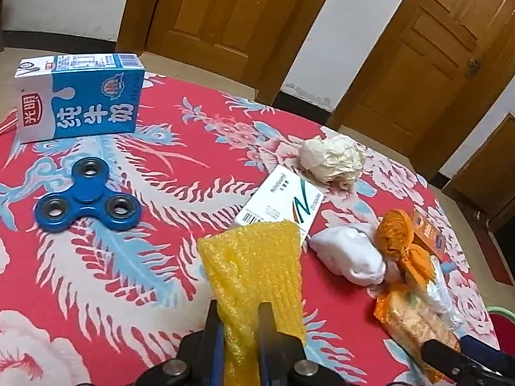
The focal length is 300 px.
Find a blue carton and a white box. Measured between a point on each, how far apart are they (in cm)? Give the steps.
Blue carton: pixel (70, 96), depth ≈ 18.9 cm
White box: pixel (285, 195), depth ≈ 23.3 cm
Offset across the image ≈ 18.5 cm
Depth offset = 23.3 - 18.9 = 4.4 cm
Total distance = √(offset across the image² + depth offset²) = √(18.5² + 4.4²) = 19.0 cm
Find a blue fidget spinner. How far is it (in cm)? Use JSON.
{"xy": [89, 197], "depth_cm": 17.7}
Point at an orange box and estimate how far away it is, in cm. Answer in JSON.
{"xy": [429, 237], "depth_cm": 23.7}
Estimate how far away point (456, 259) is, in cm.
33.0
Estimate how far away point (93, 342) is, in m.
0.136
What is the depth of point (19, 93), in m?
0.160
